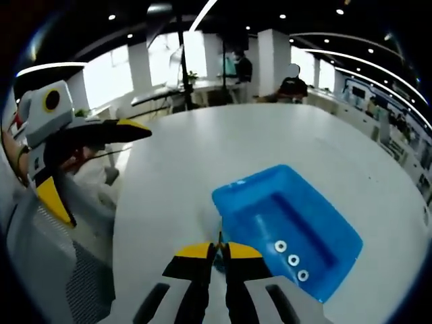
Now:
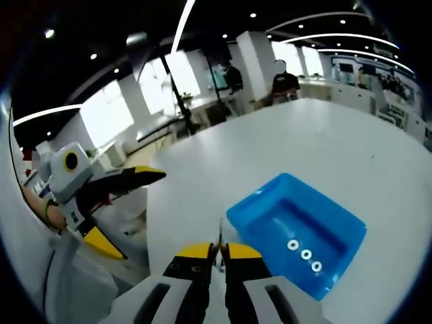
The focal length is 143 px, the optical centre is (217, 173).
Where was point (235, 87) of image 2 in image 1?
[243, 78]
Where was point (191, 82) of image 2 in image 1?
[200, 63]
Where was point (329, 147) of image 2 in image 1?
[329, 155]
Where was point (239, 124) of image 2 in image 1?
[240, 111]
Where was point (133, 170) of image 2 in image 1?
[116, 122]
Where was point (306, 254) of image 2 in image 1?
[293, 260]
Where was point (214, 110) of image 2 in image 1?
[216, 95]
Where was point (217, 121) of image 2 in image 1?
[218, 103]
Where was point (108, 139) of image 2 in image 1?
[104, 102]
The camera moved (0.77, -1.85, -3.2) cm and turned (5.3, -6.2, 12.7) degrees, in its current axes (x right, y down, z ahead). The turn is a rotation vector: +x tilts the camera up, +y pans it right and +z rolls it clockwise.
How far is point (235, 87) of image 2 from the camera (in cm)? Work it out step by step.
Same point in image 1: (243, 78)
Lens distortion: too large to triangulate
Depth ≈ 194.0 cm
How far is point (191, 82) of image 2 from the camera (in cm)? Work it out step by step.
Same point in image 1: (200, 63)
Lens distortion: too large to triangulate
Depth ≈ 349.9 cm
